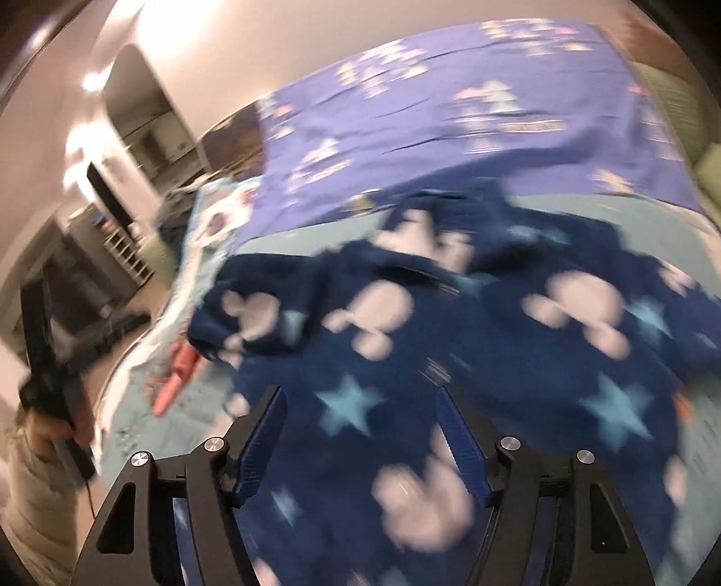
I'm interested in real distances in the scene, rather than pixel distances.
The straight-line distance between point <232, 157> and point <453, 460> is 140cm.
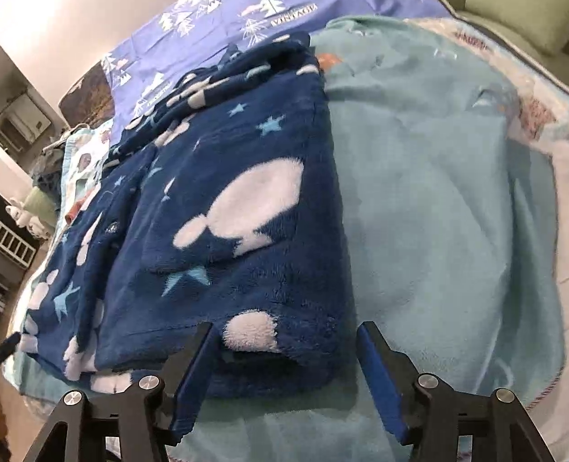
The straight-line distance between point <318, 253> and point <235, 77> is 29cm.
